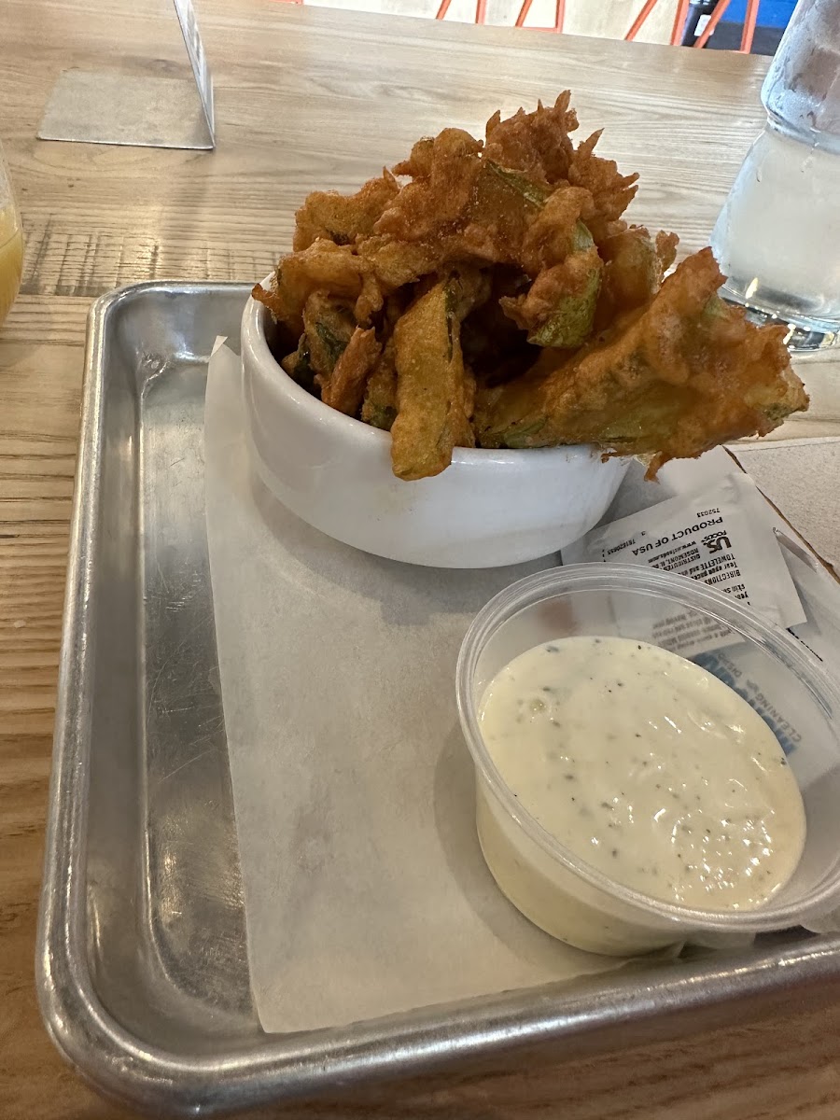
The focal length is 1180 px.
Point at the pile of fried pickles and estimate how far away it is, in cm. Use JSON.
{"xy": [519, 307], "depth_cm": 28.2}
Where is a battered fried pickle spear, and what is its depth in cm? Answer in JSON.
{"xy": [654, 381], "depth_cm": 27.5}
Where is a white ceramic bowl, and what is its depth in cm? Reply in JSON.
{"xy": [420, 510], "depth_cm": 29.6}
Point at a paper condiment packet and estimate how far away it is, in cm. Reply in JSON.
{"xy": [705, 545], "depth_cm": 32.3}
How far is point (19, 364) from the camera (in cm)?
37.8
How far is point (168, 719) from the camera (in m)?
0.285
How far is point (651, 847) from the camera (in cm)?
25.2
